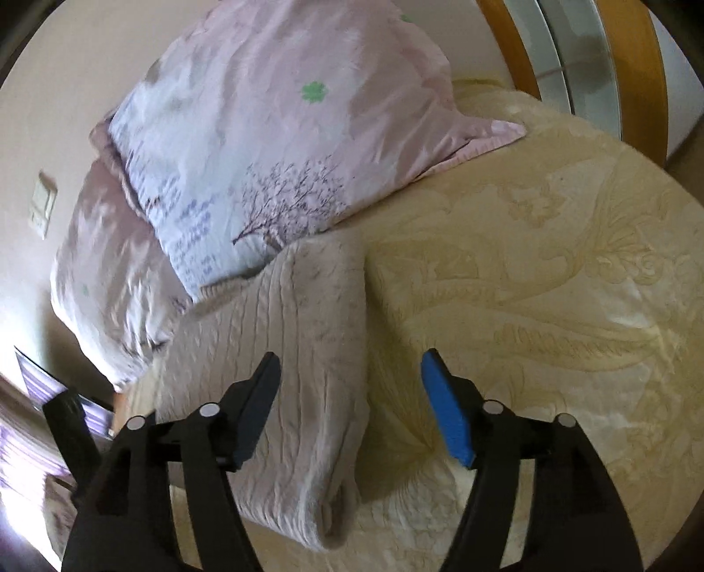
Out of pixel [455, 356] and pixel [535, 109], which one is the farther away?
pixel [535, 109]
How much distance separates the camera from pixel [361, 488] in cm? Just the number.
12.6
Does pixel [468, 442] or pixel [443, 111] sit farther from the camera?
pixel [443, 111]
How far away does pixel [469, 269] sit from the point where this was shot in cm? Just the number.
16.8
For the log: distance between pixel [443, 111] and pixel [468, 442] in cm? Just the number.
28.4
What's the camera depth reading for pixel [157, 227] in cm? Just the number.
29.4
